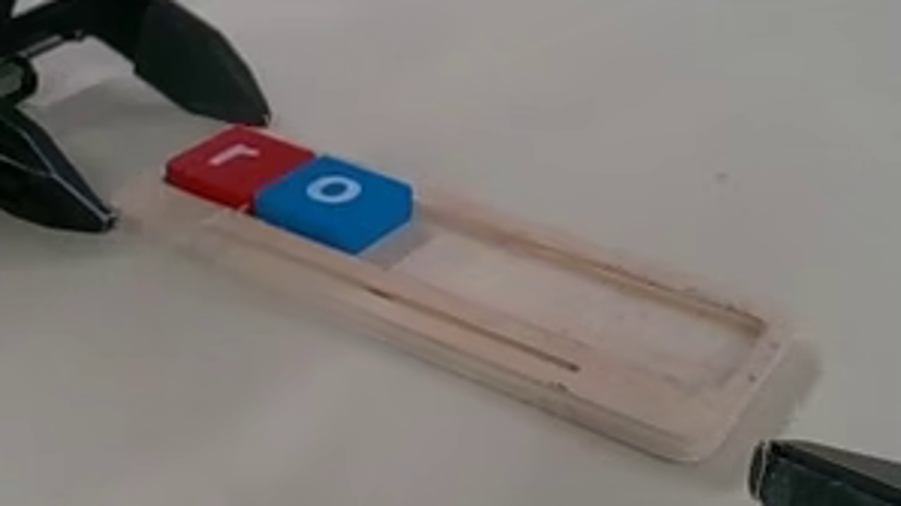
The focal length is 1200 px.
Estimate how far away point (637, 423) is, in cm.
25.4
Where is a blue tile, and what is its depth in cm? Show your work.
Position in the image: (332, 200)
Opposite edges: (278, 183), (398, 225)
Size in pixels = √((398 − 278)² + (225 − 183)²) = 127 px
Actual size ≈ 3.6 cm
Depth = focal length × actual size ÷ size in pixels = 1200 × 3.6 ÷ 127 = 34.0 cm
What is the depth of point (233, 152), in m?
0.34
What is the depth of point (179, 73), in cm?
37.9
